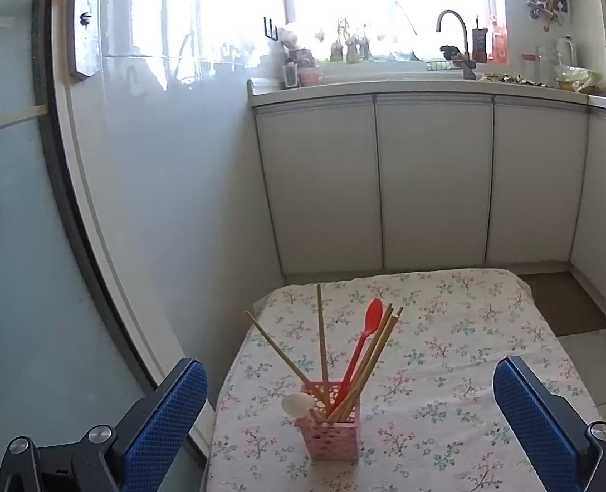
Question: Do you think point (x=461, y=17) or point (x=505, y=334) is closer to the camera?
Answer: point (x=505, y=334)

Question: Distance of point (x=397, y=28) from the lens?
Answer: 142.4 cm

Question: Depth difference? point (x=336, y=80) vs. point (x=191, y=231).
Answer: 77.3 cm

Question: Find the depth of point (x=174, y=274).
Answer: 65.3 cm

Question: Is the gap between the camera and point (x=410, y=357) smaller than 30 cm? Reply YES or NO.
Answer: NO

